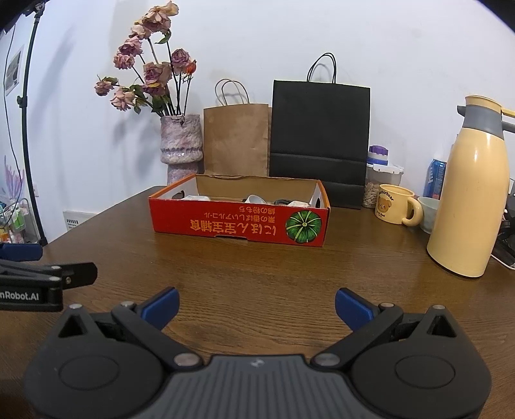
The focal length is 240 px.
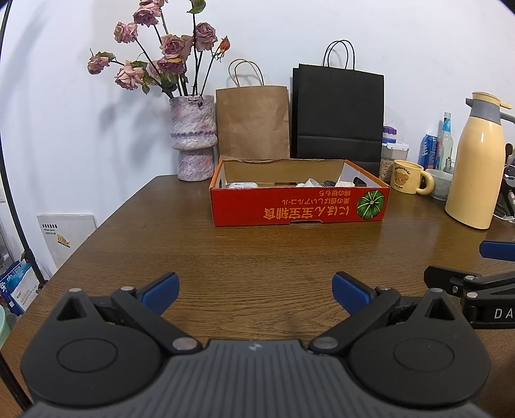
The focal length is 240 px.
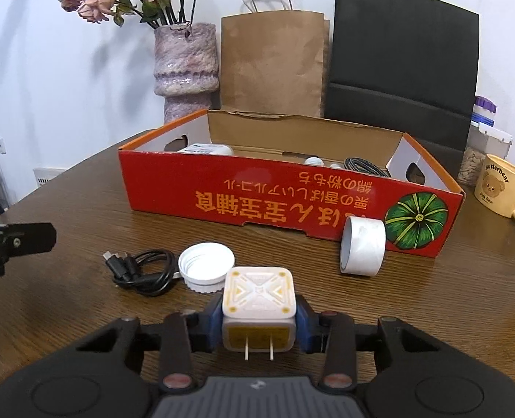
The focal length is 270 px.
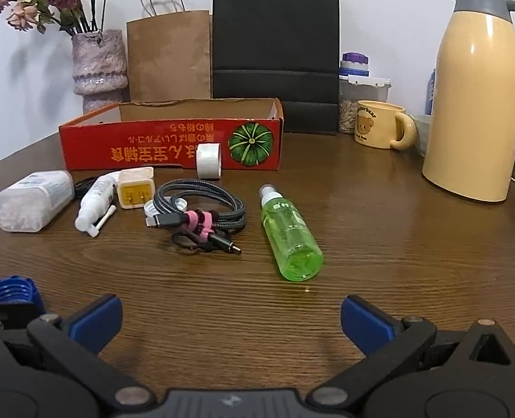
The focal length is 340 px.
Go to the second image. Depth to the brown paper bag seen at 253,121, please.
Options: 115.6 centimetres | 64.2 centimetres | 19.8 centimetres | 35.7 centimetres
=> 64.2 centimetres
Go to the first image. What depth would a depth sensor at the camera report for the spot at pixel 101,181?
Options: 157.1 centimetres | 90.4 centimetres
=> 90.4 centimetres
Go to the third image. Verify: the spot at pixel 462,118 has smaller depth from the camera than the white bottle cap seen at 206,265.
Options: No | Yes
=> No
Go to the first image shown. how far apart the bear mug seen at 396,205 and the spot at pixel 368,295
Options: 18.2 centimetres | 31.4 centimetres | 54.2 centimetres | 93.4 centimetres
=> 31.4 centimetres
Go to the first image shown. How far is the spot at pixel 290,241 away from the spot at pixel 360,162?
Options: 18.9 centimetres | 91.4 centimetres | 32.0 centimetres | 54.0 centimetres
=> 32.0 centimetres
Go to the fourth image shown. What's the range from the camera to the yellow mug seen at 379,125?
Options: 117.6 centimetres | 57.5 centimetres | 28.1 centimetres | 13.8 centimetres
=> 57.5 centimetres
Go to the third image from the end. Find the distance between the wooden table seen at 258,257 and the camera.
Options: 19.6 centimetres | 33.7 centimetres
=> 33.7 centimetres
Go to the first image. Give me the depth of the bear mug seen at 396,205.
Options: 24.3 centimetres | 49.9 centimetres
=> 49.9 centimetres
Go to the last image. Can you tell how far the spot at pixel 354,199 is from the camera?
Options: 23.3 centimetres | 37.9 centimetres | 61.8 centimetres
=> 37.9 centimetres
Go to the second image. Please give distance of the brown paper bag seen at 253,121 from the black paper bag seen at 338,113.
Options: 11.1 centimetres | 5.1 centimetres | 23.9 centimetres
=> 23.9 centimetres
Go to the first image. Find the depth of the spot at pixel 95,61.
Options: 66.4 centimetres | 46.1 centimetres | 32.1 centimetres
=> 66.4 centimetres
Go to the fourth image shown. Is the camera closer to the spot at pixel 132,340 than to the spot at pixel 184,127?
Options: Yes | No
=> Yes
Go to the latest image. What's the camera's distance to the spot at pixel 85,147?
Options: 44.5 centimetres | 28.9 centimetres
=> 44.5 centimetres
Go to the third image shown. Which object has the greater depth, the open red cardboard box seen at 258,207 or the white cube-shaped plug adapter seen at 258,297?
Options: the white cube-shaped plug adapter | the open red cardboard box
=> the open red cardboard box
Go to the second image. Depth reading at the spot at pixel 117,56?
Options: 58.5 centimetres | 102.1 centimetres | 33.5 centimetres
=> 58.5 centimetres
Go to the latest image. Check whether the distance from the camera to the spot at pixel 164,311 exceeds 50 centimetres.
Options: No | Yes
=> No
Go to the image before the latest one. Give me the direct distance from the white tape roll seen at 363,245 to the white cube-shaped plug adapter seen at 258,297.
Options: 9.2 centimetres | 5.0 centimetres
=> 9.2 centimetres
